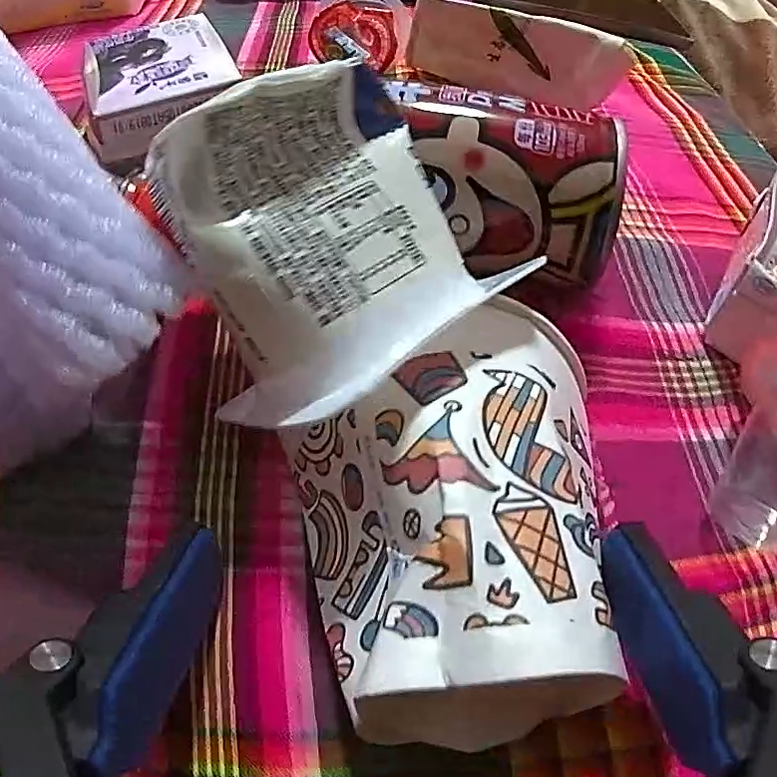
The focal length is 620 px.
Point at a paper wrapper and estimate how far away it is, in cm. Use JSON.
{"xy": [446, 497], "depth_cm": 9.8}
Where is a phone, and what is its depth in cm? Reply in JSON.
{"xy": [633, 15], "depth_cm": 35.4}
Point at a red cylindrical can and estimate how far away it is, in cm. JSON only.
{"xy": [523, 178], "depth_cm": 14.4}
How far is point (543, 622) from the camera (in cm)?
8.6
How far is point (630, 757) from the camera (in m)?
0.100
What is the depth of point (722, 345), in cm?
17.1
